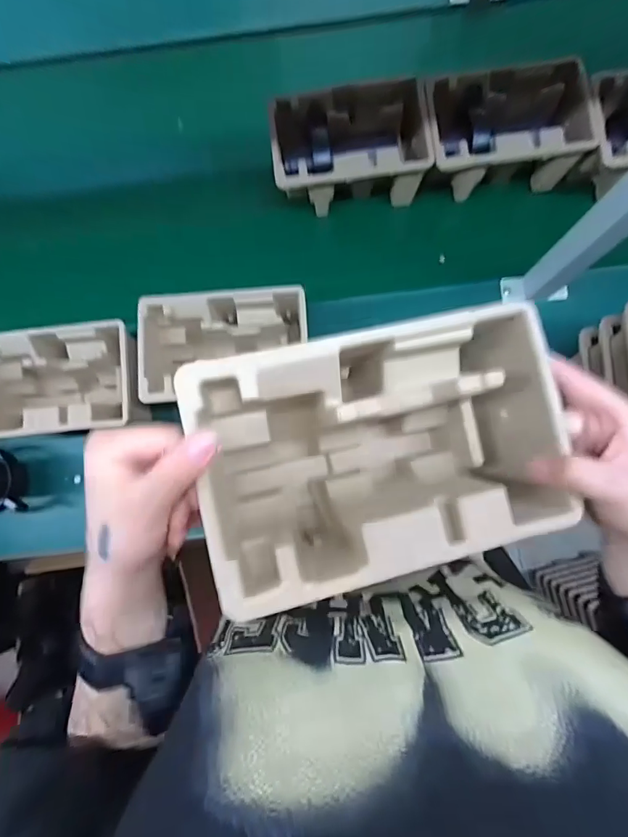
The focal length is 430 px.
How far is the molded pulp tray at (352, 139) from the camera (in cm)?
64.8
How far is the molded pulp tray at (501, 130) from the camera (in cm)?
63.8
